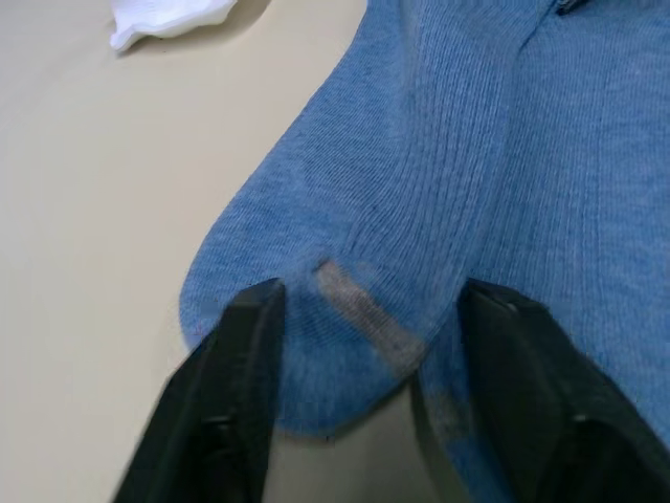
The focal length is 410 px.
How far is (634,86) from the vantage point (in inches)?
4.58

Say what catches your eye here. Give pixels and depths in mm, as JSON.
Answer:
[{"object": "light blue socks", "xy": [493, 178], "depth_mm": 95}]

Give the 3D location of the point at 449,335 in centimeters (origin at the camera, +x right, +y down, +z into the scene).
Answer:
(2.5, 1.9, 8.9)

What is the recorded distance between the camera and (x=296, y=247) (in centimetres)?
10.5

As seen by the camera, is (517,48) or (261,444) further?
(517,48)

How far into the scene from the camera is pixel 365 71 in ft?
0.444

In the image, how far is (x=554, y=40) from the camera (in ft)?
0.406

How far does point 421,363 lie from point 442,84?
0.067m

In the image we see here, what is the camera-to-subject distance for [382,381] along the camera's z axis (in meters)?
0.086

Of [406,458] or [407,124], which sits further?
[407,124]

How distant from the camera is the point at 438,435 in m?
0.083

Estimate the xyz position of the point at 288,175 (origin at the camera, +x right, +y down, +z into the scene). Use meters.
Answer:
(-0.013, -0.021, 0.120)

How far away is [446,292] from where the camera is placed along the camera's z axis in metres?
0.088

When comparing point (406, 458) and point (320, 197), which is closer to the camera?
point (406, 458)

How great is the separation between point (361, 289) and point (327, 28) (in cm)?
14.2

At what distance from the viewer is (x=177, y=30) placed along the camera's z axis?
20.4cm

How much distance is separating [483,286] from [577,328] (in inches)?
0.87
